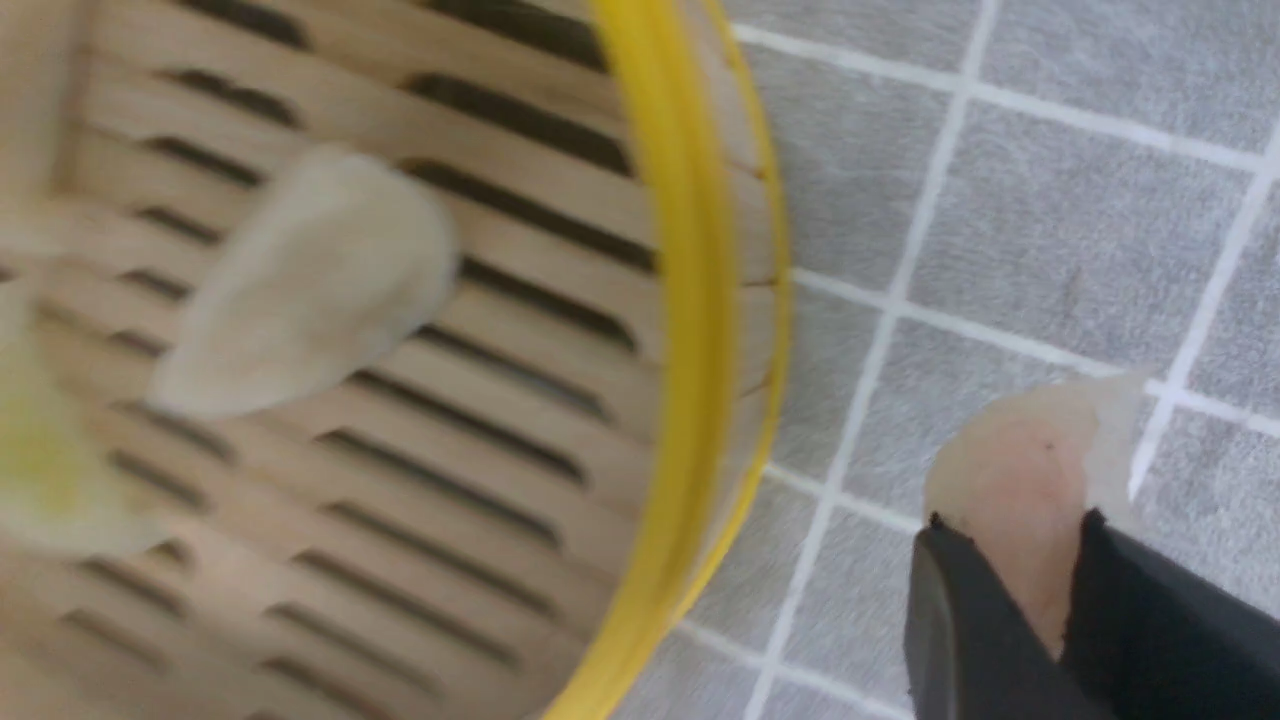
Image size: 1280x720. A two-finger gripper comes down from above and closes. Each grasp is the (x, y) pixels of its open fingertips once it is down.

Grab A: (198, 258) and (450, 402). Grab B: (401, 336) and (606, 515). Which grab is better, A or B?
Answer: A

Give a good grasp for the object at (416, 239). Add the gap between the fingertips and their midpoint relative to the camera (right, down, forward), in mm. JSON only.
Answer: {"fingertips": [[237, 214], [430, 395]], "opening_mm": 48, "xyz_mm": [-58, -13, 161]}

